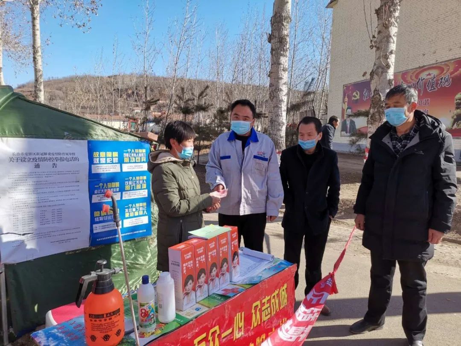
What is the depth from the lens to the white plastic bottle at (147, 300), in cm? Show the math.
Edges: (145, 275), (147, 333)
True size across the view: about 27.9 cm
Apparent size = sqrt((147 - 145)^2 + (333 - 275)^2) = 58 px
Focal length: about 290 px
Distance = focal length * true size / apparent size = 290 * 27.9 / 58 = 139.5 cm
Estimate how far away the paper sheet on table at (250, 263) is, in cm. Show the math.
Edges: (244, 247), (235, 284)
True size across the view: about 29.8 cm
Apparent size = sqrt((244 - 235)^2 + (284 - 247)^2) = 38 px
Distance = focal length * true size / apparent size = 290 * 29.8 / 38 = 227.4 cm
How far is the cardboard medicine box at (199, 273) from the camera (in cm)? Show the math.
Edges: (194, 238), (206, 297)
True size across the view: about 35.6 cm
Apparent size = sqrt((206 - 194)^2 + (297 - 238)^2) = 60 px
Distance = focal length * true size / apparent size = 290 * 35.6 / 60 = 172.1 cm
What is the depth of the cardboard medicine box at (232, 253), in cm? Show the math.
Edges: (228, 225), (233, 282)
True size across the view: about 38.8 cm
Apparent size = sqrt((233 - 228)^2 + (282 - 225)^2) = 57 px
Distance = focal length * true size / apparent size = 290 * 38.8 / 57 = 197.4 cm
